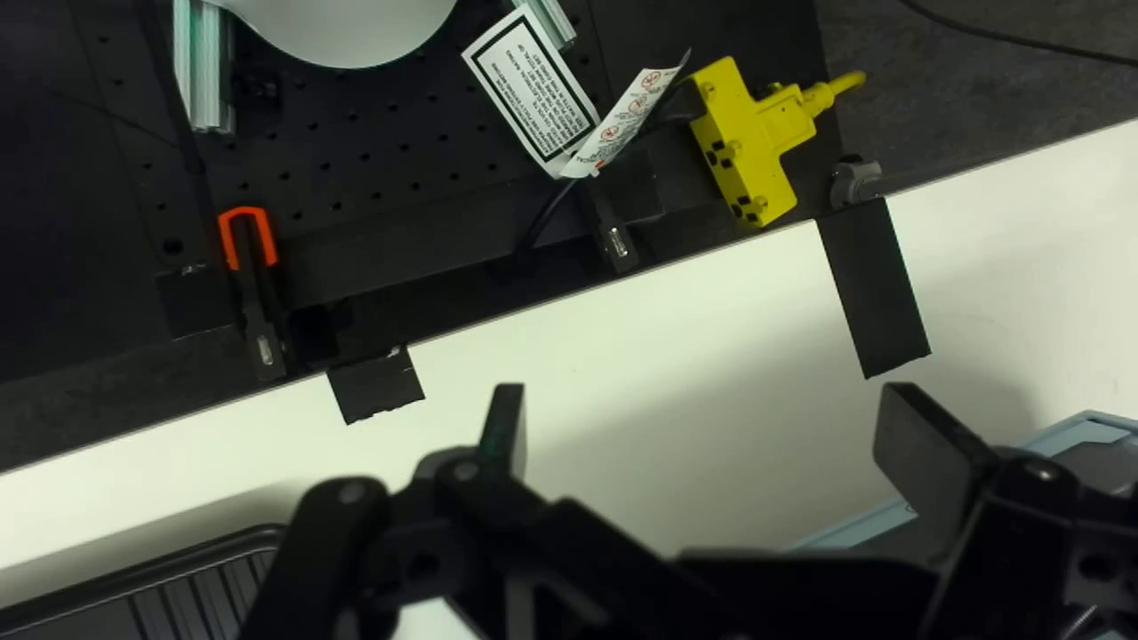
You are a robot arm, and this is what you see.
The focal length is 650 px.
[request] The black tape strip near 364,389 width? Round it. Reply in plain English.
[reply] 3 centimeters
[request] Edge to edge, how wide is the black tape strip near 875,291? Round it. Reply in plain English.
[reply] Something like 5 centimeters.
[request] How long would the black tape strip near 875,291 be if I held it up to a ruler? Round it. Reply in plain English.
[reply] around 11 centimeters
